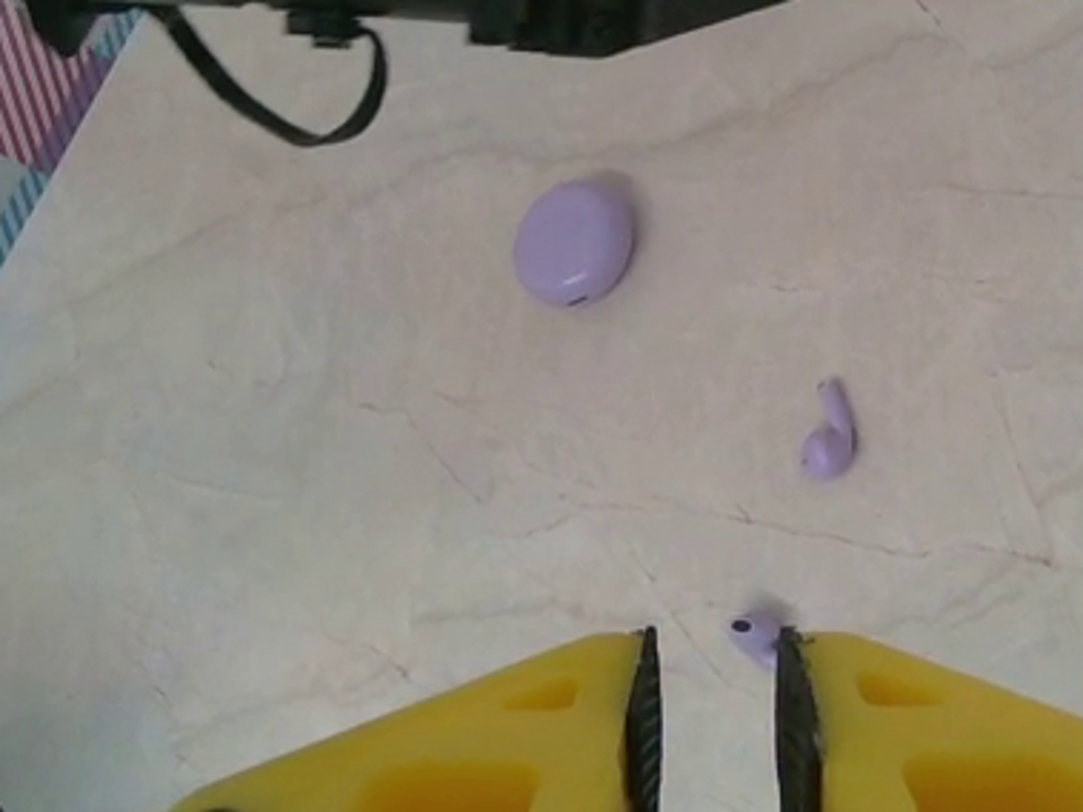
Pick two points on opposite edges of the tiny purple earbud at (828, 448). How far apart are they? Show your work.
Actual span ≈ 2.8 cm
Edges: (820, 478), (845, 396)
Span in the image = √((845 - 820)² + (478 - 396)²) = 86 px
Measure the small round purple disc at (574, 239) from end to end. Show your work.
Actual span ≈ 4.8 cm
Edges: (574, 181), (574, 304)
Span in the image = 304 - 181 = 123 px
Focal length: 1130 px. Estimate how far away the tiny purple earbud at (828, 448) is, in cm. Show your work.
Distance = focal length × actual span / span in the image = 1130 × 2.8 / 86 = 36.8 cm
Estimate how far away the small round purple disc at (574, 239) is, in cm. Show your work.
Distance = focal length × actual span / span in the image = 1130 × 4.8 / 123 = 44.1 cm
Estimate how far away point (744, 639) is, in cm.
33.9
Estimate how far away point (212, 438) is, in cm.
51.1
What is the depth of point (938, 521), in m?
0.335
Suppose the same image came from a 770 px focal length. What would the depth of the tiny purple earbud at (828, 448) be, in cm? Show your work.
Distance = focal length × actual span / span in the image = 770 × 2.8 / 86 = 25.1 cm
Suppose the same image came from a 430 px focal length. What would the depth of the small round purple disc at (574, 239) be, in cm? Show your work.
Distance = focal length × actual span / span in the image = 430 × 4.8 / 123 = 16.8 cm
